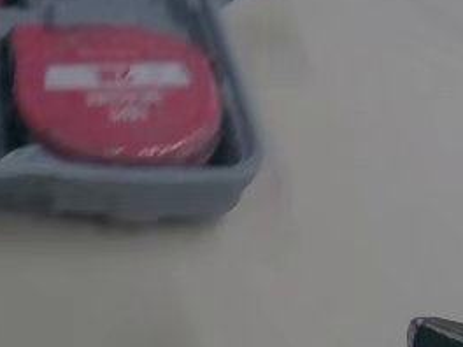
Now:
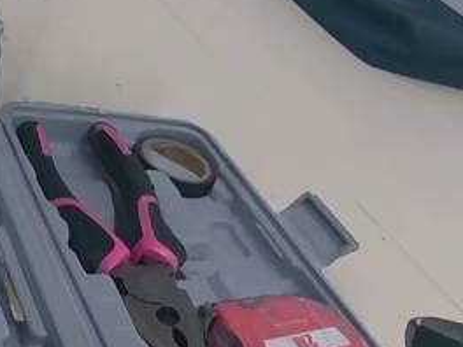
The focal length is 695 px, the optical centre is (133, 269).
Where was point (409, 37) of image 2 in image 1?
out of view
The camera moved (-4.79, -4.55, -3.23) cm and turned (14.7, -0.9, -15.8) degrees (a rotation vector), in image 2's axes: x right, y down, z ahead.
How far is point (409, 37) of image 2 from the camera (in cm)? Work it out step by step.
Match in image 1: out of view, so can't triangulate
Estimated depth ≈ 65.4 cm
